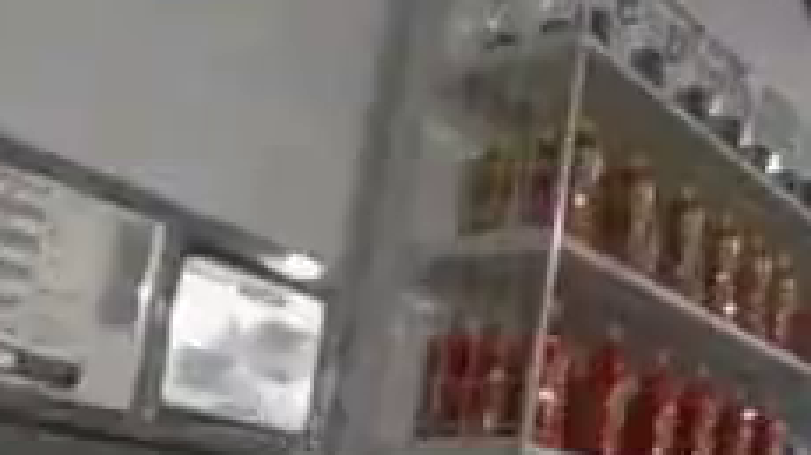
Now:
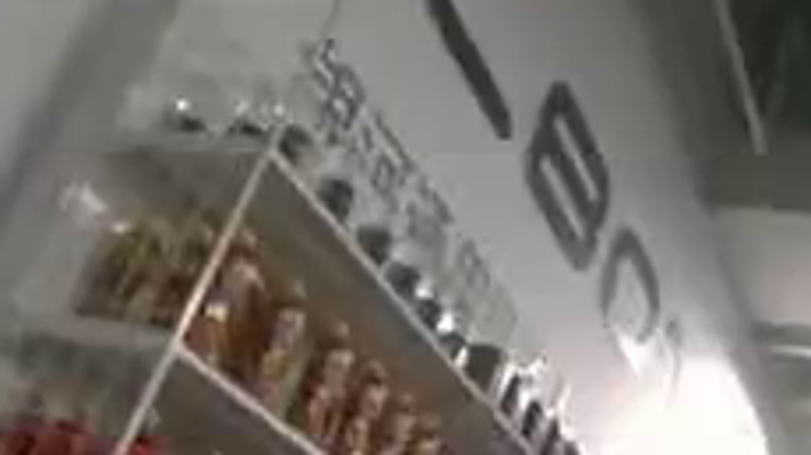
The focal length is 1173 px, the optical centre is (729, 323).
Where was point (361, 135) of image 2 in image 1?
[648, 10]
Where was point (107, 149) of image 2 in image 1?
[444, 83]
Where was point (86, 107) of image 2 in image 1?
[418, 49]
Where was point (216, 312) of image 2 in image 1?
[579, 200]
